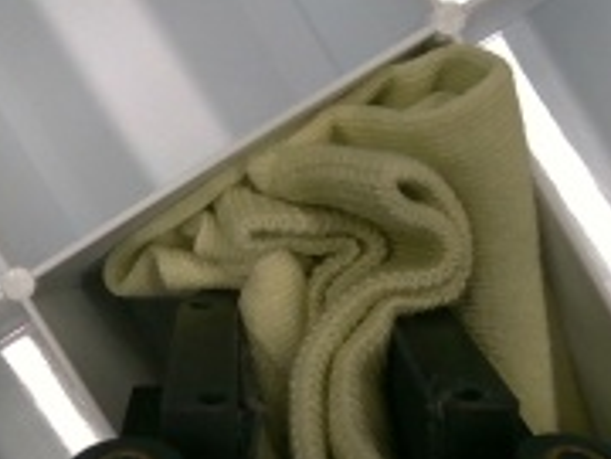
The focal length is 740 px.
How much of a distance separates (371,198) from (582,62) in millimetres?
86

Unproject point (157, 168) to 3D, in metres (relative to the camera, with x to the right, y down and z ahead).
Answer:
(-0.028, -0.011, 0.139)

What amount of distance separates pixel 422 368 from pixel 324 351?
0.010 metres

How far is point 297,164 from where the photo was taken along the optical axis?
7.9cm

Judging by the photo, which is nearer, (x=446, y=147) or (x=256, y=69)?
(x=446, y=147)

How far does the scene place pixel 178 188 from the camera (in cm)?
7.8

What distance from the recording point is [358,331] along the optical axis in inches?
3.02

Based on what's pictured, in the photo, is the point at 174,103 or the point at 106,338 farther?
the point at 174,103

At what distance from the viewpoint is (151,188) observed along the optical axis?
13.8 centimetres

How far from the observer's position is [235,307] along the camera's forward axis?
8.3cm

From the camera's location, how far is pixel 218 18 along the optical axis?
5.51 inches

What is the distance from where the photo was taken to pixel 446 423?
0.065m

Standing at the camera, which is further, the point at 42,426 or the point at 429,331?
the point at 42,426

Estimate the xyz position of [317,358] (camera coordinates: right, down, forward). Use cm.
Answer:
(0.1, 1.3, 7.4)

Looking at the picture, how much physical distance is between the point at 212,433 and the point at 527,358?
0.128ft

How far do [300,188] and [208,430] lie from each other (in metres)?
0.028

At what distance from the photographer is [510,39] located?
0.145 meters

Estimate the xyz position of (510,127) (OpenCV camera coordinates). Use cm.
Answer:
(2.1, -1.0, 7.9)

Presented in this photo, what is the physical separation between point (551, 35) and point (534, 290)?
0.255ft

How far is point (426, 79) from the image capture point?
8.0cm

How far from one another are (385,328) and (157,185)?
0.240 ft
